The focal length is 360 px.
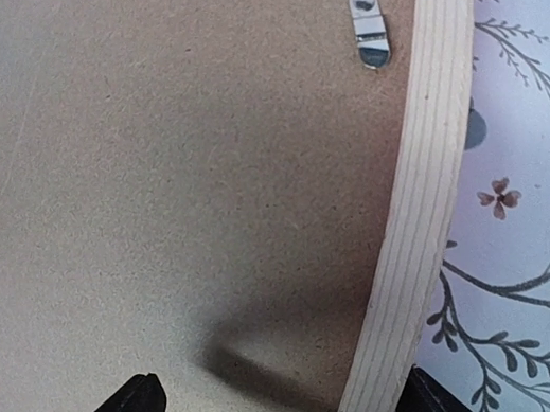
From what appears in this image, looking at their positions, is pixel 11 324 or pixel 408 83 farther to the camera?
pixel 11 324

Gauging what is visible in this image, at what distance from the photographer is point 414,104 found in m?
0.08

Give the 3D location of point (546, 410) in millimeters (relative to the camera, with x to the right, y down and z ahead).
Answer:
(84, 63, 77)

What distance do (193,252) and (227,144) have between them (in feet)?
0.12

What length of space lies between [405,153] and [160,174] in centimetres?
7.9

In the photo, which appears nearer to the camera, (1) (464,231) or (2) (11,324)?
(1) (464,231)

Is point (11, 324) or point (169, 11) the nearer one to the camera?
point (169, 11)

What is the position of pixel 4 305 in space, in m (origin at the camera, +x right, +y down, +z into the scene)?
(-0.162, 0.059, 0.169)

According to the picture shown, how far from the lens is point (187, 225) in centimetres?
11.5

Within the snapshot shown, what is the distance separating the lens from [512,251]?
83 mm

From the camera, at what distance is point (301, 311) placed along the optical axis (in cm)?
10.1

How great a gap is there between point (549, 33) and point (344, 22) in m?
0.06

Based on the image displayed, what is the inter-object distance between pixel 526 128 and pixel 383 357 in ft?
0.24

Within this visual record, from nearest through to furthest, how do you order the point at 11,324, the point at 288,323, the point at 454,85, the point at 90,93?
the point at 454,85 → the point at 288,323 → the point at 90,93 → the point at 11,324

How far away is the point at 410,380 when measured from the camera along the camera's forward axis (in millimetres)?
84

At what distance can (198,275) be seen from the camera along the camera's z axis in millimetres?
113

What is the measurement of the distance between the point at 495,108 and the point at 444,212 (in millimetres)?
34

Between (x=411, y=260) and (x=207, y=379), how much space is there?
0.262 feet

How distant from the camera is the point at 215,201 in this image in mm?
111

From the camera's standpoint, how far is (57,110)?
0.466 ft

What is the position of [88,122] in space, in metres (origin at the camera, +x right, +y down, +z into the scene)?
(-0.077, -0.035, 0.133)

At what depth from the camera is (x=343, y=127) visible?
0.10 metres

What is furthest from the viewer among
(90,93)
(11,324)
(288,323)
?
(11,324)
